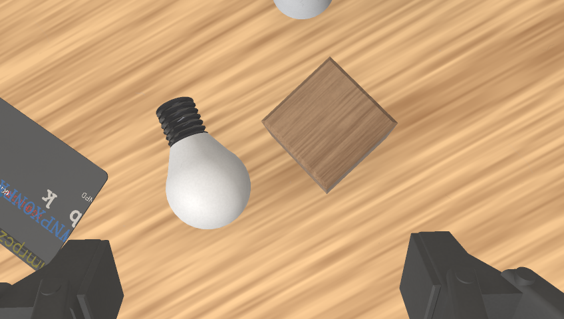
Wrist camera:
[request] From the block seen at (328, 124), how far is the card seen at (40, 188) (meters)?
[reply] approx. 0.138 m
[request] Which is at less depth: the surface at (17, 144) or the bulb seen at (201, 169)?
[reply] the bulb seen at (201, 169)
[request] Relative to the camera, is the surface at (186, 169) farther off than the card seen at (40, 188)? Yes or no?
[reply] no
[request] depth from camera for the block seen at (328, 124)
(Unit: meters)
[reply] approx. 0.159 m
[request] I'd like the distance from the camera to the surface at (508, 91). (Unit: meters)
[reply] approx. 0.188 m
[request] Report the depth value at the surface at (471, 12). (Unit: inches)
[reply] approx. 7.6 in
